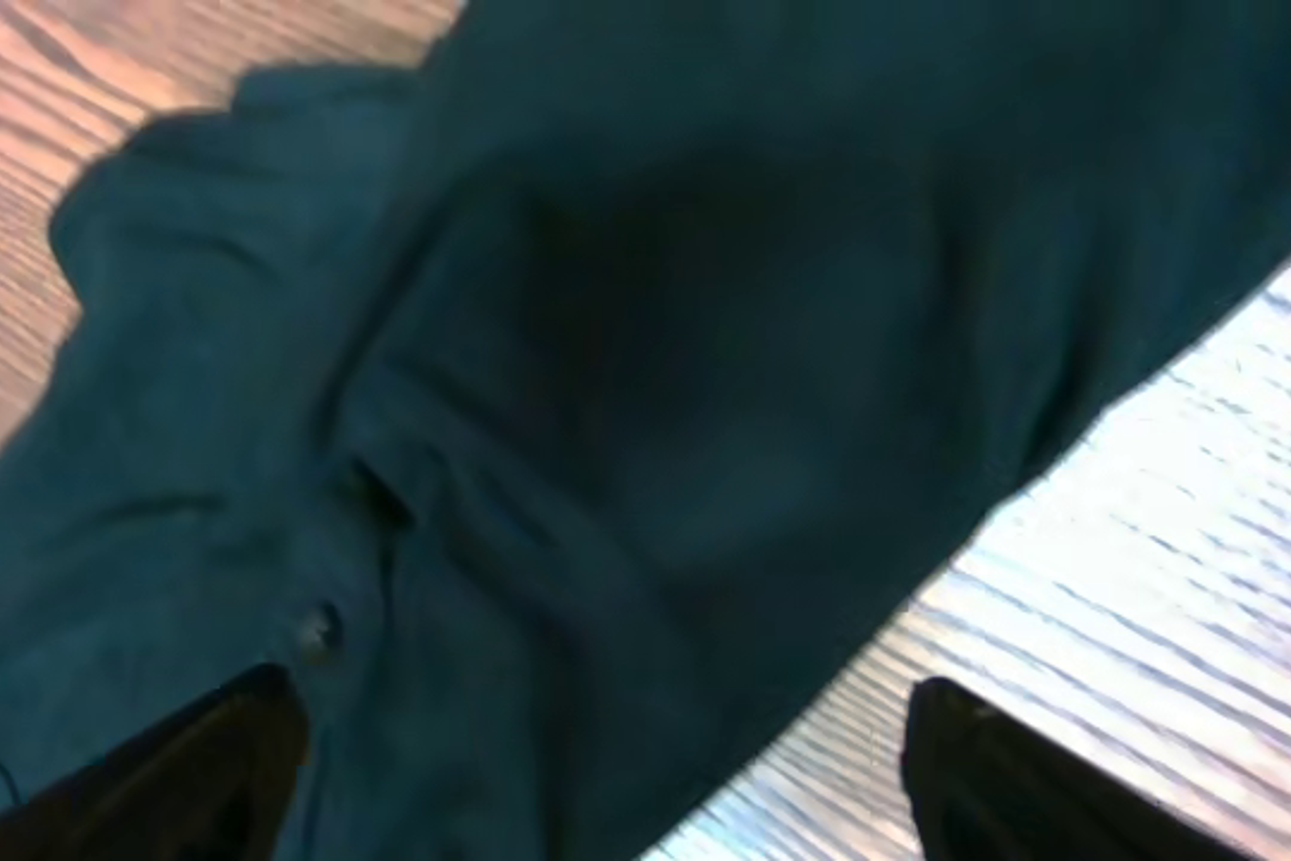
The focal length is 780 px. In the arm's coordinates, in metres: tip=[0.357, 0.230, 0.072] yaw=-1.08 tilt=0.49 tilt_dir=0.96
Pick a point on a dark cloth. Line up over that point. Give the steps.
Dark cloth: at (627, 359)
Spot straight below the gripper: (678, 589)
Offset right in the picture ≈ -0.011 m
Offset up in the picture ≈ 0.048 m
Picture right, in the arm's axes = (cos(yaw), sin(yaw)) = (cos(-1.08), sin(-1.08)) = (0.471, -0.882)
Picture up, in the arm's axes = (-sin(yaw), cos(yaw)) = (0.882, 0.471)
Move = offset right × picture right + offset up × picture up = -0.011 × (0.471, -0.882) + 0.048 × (0.882, 0.471) = (0.037, 0.032) m
Target = tip + move = (0.357, 0.230) + (0.037, 0.032) = (0.394, 0.262) m
Length of the move = √(0.037² + 0.032²) = 0.049 m
Lined up before moving (within 0.02 m)? 0.049 ≥ 0.02, so no
